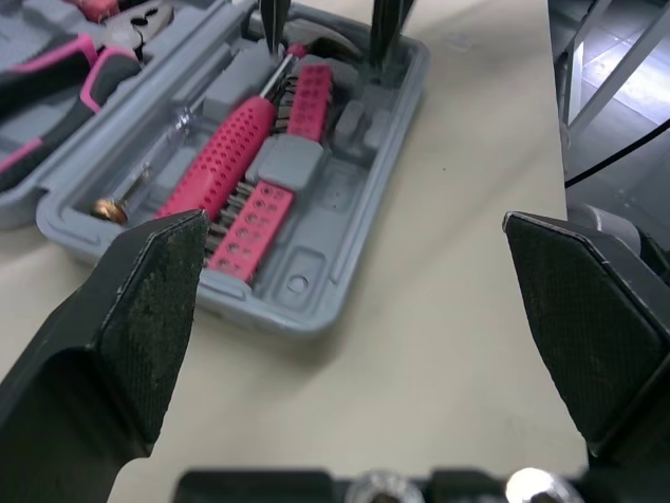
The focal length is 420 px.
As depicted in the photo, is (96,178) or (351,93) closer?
(96,178)

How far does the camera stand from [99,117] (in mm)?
176

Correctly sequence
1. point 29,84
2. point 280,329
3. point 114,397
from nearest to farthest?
point 114,397 → point 280,329 → point 29,84

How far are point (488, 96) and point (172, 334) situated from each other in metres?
0.236

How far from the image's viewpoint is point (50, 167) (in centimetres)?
15.7

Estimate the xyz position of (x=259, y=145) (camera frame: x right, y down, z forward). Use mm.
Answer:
(-34, -48, 188)

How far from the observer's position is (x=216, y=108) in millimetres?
197

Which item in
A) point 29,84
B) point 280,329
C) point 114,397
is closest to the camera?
point 114,397

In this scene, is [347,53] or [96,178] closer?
[96,178]

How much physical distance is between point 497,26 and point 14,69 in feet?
1.014

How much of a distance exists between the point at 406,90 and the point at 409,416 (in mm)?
163

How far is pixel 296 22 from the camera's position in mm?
234

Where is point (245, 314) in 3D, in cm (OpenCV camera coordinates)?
(-2.9, 2.1, 13.5)

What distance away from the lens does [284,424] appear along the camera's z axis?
125 mm

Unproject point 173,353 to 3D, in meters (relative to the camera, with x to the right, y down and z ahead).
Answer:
(-0.030, 0.019, 0.077)

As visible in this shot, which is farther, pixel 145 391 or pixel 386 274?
pixel 386 274

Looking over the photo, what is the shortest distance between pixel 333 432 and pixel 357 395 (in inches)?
0.54

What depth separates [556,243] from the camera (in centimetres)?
7.7

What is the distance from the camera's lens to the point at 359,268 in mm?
161

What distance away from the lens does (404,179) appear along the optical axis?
0.642 feet

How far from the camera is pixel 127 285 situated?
0.202ft

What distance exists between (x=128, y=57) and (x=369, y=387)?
0.195 metres

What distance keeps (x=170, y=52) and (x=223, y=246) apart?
0.423 feet
